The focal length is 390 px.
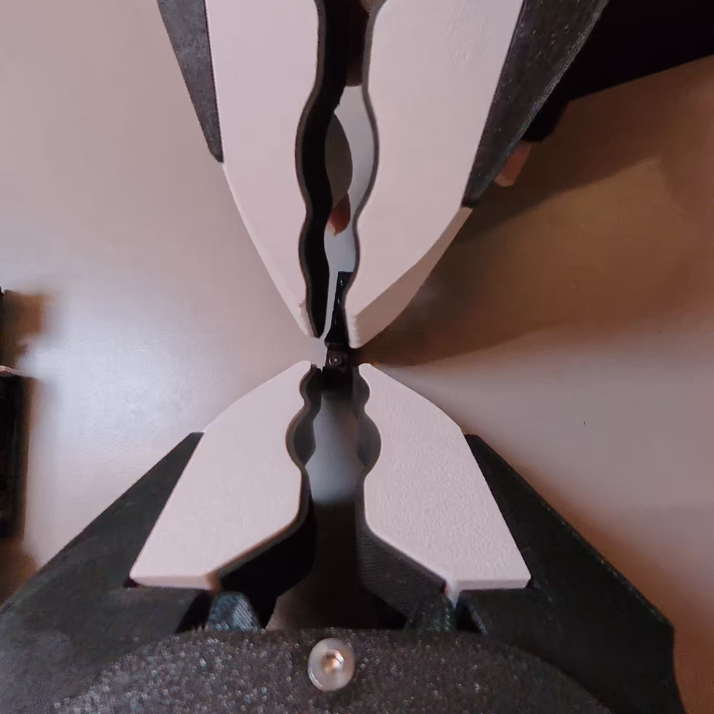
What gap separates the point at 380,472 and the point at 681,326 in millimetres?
131

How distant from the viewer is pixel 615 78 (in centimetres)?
18.1

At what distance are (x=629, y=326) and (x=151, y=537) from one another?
6.42 inches

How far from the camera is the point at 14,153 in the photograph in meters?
0.204

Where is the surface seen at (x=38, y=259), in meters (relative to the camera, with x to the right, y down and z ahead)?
(-0.149, -0.044, 0.180)

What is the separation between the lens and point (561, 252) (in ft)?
0.523

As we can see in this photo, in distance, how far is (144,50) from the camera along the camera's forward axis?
0.724 feet

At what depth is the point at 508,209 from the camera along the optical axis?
16.8cm

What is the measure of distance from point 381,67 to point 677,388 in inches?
5.35

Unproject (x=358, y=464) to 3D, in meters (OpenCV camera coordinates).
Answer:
(0.000, 0.040, 0.137)

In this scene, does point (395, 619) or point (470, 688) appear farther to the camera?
point (395, 619)

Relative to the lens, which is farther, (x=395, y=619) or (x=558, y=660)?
(x=395, y=619)

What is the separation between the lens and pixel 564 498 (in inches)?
5.03

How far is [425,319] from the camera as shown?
0.154m

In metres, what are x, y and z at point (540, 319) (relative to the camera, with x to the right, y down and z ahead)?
(0.068, -0.012, 0.151)

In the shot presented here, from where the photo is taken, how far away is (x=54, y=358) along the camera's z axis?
16.1 centimetres

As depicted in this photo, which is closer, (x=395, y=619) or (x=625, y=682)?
(x=625, y=682)

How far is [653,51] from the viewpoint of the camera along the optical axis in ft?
0.580

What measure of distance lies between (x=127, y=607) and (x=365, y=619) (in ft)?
0.295

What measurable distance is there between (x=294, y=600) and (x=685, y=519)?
129 millimetres

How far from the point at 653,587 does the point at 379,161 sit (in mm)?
146
